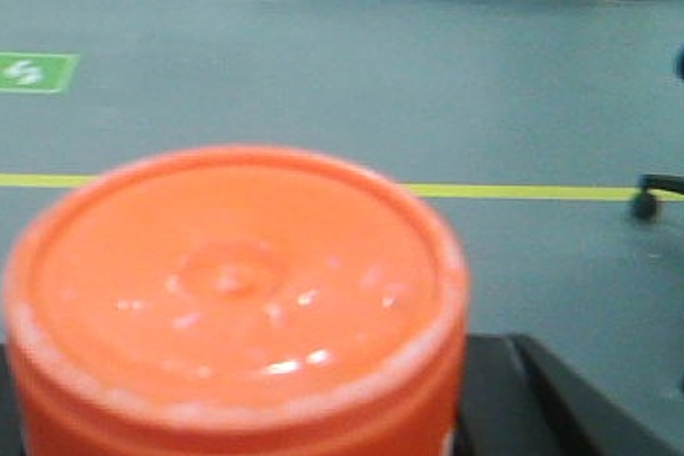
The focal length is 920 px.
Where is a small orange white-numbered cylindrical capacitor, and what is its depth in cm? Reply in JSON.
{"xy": [235, 329], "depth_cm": 8.3}
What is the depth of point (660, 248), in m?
1.957
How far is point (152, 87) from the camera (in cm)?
266.7
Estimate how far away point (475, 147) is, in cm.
237.5
